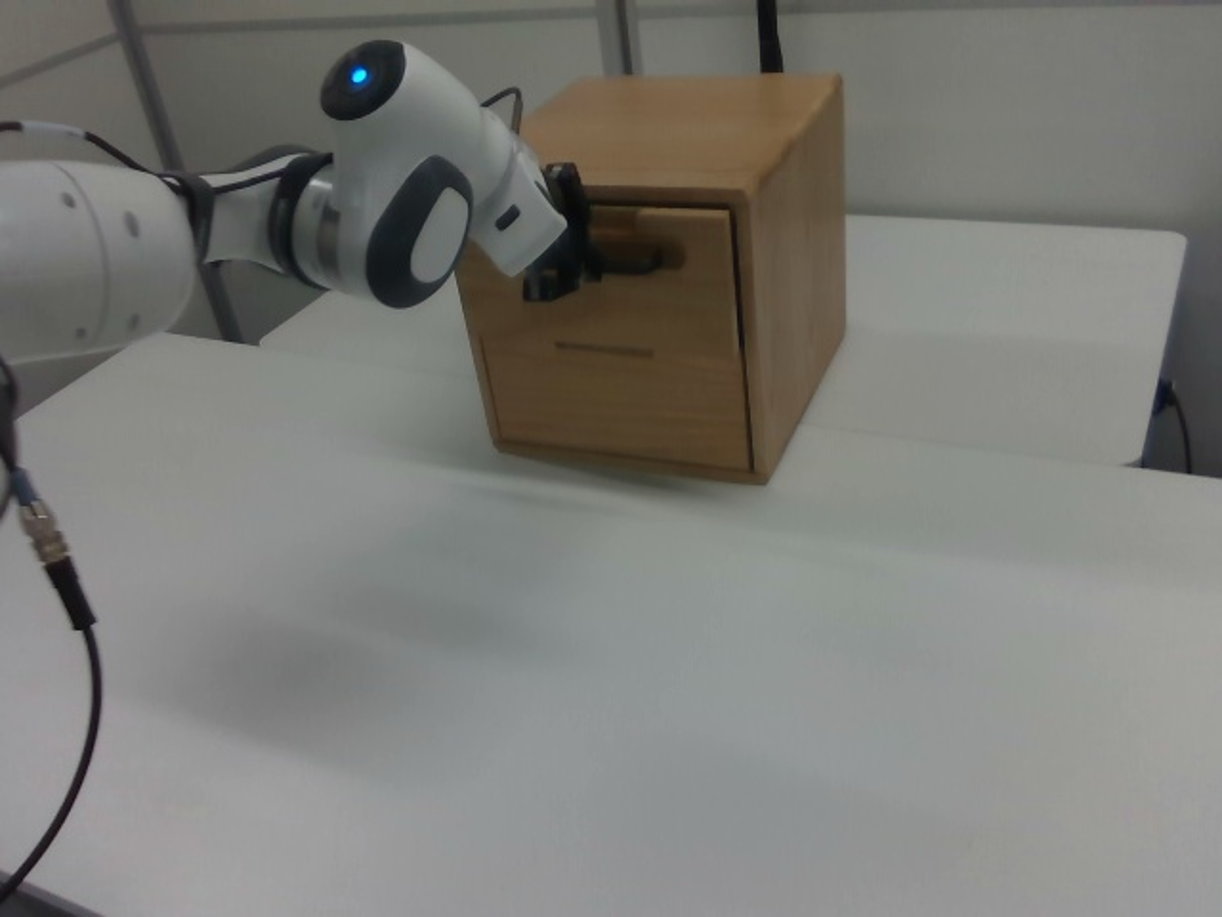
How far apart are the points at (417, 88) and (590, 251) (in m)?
0.323
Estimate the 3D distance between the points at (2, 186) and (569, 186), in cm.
53.4
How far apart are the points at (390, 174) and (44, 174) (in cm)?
24.5
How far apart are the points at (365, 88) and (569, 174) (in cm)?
27.7
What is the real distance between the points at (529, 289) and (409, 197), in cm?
22.5
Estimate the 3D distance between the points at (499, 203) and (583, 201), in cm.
17.5
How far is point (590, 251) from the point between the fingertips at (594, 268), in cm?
2.5
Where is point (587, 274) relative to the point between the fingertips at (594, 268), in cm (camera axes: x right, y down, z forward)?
-0.7, 1.0, -2.5
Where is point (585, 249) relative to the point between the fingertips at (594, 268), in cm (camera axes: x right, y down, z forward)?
-0.9, -1.4, -2.4
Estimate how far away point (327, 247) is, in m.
0.834
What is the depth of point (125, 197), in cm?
64.4
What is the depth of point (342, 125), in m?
0.801
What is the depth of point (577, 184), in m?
1.054
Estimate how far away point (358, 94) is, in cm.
79.9
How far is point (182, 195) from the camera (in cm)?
79.3
